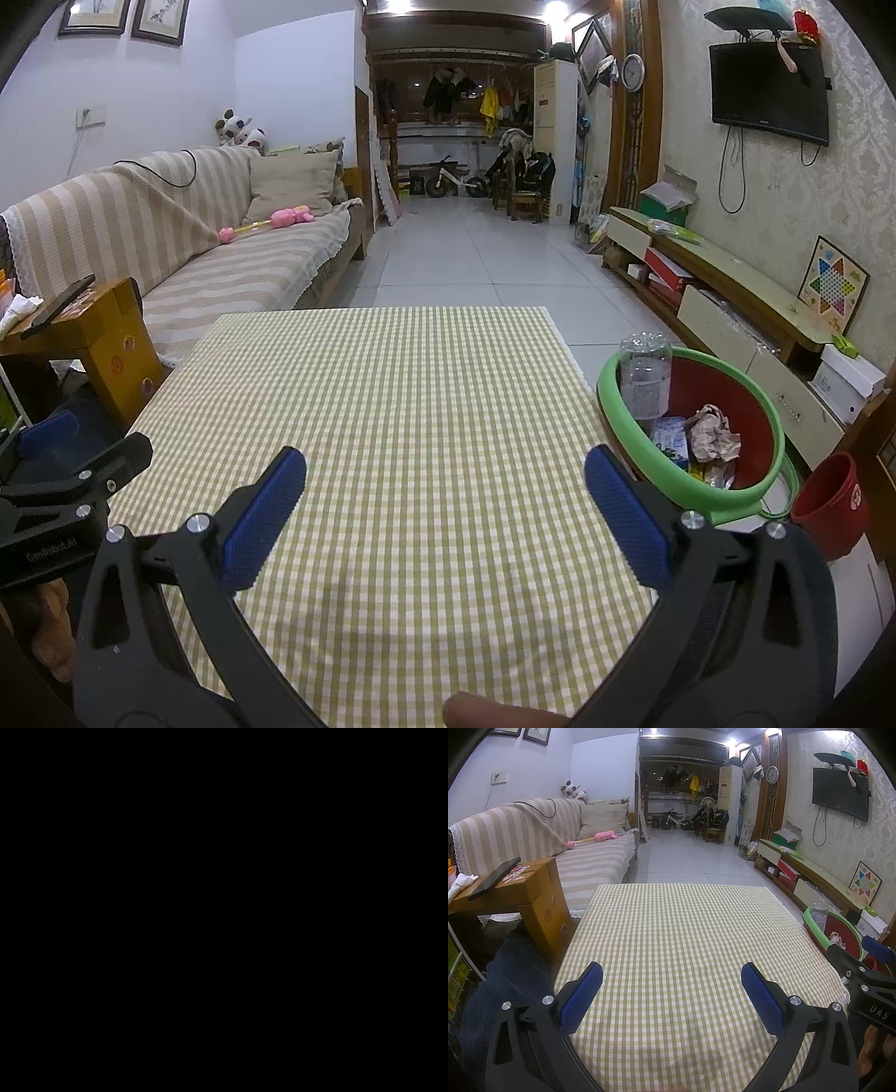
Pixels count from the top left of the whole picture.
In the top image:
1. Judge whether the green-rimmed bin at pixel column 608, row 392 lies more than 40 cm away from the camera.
no
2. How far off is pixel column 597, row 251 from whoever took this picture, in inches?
~88.2 in
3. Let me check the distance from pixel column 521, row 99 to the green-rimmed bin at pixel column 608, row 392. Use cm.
~472.7 cm
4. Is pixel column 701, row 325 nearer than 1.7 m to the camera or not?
yes
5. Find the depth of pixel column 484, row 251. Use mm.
~2231 mm
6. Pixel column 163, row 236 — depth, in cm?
~85.3 cm
